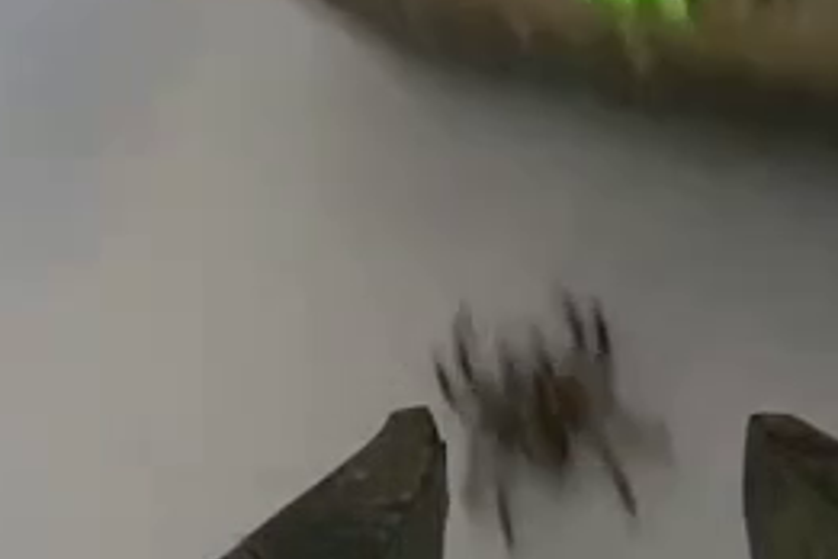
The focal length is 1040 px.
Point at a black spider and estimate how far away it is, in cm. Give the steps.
Location: (534, 403)
Edges: (471, 430), (619, 398)
Size in pixels = √((619 - 471)² + (430 - 398)²) = 151 px
Real size ≈ 2.1 cm
Depth = focal length × real size / size in pixels = 1040 × 2.1 / 151 = 14.5 cm
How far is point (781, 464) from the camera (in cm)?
9.1
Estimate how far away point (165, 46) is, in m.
0.17
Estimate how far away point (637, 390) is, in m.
0.14
